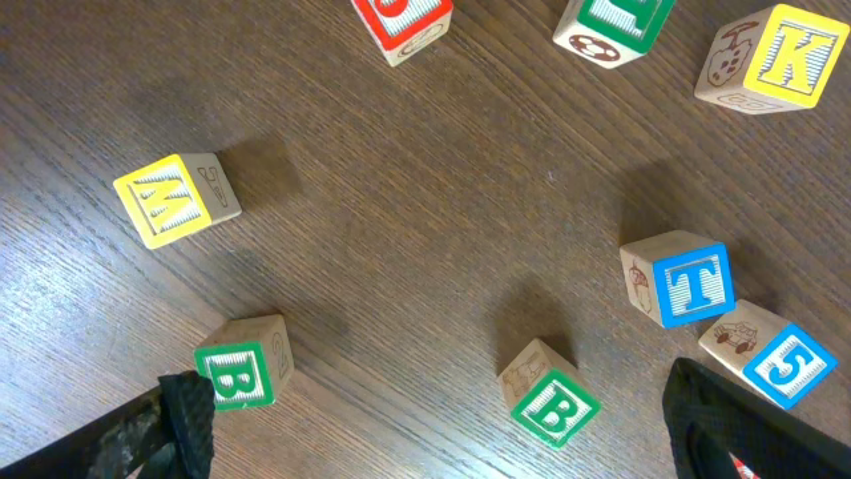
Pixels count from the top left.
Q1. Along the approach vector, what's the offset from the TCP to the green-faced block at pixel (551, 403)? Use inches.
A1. 3 inches ahead.

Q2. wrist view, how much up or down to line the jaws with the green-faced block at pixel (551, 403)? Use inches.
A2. 3 inches down.

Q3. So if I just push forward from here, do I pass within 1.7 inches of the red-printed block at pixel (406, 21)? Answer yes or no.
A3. No.

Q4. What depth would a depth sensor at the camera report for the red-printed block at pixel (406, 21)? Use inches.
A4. About 6 inches from the camera.

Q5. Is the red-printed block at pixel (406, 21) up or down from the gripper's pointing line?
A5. It's up.

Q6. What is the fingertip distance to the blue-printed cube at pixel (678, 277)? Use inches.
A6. Distance is 5 inches.

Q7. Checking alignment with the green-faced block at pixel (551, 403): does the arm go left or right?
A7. Right, no doubt.

